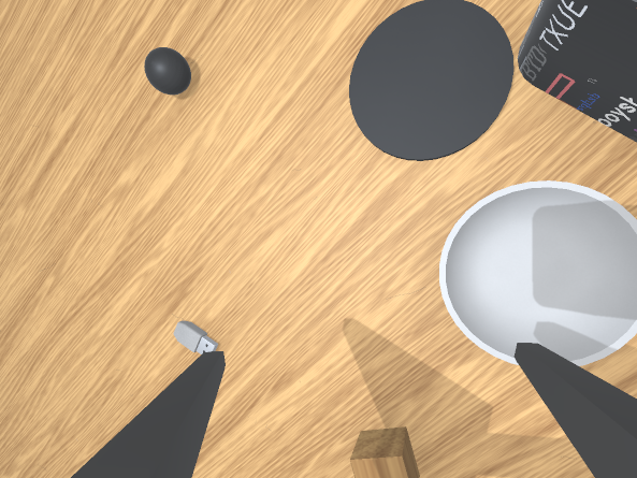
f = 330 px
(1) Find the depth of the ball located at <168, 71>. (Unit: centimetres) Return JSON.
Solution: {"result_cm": 21.5}
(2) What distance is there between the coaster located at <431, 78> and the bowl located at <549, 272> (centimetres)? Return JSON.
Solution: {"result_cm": 11.9}
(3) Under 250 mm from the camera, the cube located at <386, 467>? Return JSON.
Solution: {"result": true}
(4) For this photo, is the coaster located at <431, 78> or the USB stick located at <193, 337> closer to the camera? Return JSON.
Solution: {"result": "coaster"}
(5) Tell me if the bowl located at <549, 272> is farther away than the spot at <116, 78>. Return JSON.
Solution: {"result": false}
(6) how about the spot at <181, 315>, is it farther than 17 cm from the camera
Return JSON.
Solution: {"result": true}
